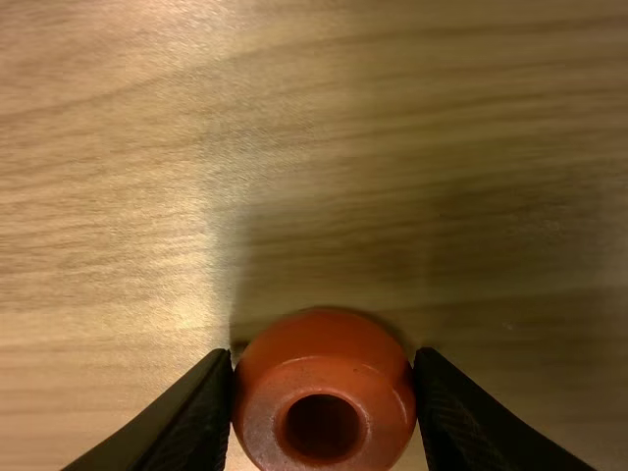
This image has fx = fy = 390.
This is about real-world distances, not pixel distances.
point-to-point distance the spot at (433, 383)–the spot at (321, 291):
33 mm
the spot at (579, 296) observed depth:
93 mm
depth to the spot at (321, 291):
94 mm
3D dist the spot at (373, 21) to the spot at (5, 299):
111 mm
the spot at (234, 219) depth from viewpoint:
89 mm
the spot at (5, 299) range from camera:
97 mm
